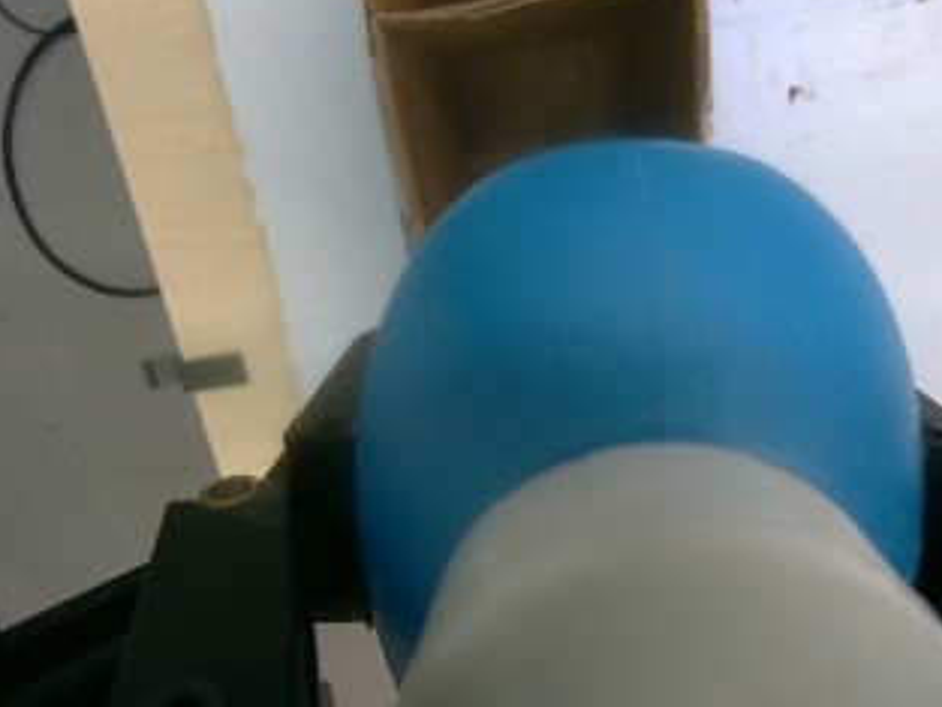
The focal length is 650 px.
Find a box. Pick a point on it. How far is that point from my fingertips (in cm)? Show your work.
Where the fingertips would meet: at (592, 383), depth: about 11.2 cm
Box: at (522, 70), depth: about 33.9 cm
Forward = object depth - fingertip depth = 33.9 - 11.2 = 22.7 cm
Right of the fingertips: about -1.5 cm
Down from the fingertips: about -15.0 cm
Distance = sqrt(forward^2 + right^2 + down^2) = sqrt(22.7^2 + (-1.5)^2 + (-15.0)^2) = 27.2 cm
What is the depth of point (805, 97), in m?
0.342
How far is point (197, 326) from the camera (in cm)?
40.5
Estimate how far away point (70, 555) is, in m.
1.196
